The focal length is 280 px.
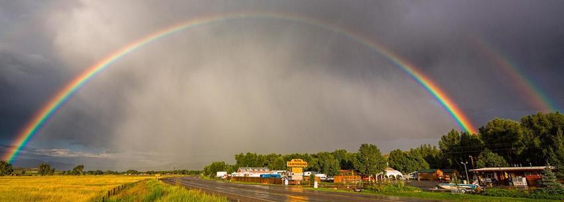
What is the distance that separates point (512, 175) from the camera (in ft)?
181

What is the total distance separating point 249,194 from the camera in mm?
38562

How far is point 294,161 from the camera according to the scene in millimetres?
77875

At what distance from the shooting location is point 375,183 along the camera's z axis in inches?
2438

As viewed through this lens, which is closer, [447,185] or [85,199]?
[85,199]

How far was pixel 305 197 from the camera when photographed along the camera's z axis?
108ft

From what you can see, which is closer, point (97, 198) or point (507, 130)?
point (97, 198)

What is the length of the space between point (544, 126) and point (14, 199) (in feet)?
307

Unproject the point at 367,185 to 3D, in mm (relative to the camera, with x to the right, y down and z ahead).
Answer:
(17395, 17059, 57406)

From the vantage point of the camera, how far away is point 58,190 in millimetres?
46750

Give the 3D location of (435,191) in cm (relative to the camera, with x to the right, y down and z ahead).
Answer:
(2212, 1309, 4084)

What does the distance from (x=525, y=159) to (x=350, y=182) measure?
41.5 meters

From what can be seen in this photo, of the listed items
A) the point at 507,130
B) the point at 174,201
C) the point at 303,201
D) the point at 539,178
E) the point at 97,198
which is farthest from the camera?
the point at 507,130

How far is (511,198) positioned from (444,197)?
244 inches

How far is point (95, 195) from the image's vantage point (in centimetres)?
3825

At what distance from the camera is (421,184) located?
68.2 m

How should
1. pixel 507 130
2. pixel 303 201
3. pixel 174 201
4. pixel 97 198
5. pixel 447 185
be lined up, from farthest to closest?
pixel 507 130 → pixel 447 185 → pixel 97 198 → pixel 303 201 → pixel 174 201

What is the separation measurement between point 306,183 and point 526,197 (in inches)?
1970

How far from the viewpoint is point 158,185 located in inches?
1992

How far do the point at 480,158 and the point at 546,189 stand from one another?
152 feet

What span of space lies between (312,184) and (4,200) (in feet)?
173

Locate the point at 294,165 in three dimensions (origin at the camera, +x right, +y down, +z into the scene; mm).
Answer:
(3363, 17814, 77688)

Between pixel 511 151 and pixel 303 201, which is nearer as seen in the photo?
pixel 303 201
